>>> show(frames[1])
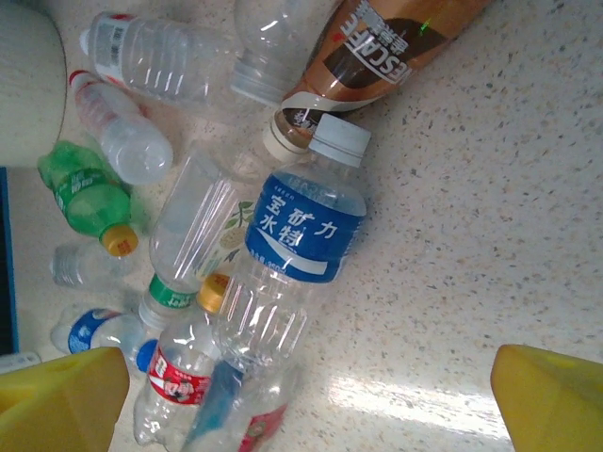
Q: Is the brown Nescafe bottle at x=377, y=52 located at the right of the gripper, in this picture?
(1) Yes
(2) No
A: (1) Yes
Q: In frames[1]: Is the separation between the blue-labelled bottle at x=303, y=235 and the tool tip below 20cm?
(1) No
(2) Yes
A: (2) Yes
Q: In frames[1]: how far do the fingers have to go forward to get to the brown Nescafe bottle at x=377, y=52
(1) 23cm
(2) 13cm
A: (2) 13cm
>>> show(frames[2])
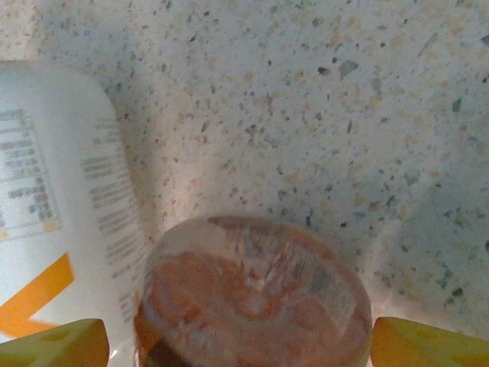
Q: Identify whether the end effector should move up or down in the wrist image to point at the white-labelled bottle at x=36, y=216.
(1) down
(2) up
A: (2) up
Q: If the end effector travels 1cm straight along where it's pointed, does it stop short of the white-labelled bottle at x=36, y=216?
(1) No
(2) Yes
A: (2) Yes
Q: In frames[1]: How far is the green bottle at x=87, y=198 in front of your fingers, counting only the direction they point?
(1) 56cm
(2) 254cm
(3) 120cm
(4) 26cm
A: (4) 26cm
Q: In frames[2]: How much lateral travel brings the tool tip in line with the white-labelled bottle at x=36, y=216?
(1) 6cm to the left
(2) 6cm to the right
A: (1) 6cm to the left
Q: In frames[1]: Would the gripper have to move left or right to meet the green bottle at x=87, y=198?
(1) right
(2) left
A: (2) left
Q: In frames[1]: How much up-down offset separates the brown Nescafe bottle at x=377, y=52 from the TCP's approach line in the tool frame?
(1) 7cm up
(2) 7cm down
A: (1) 7cm up
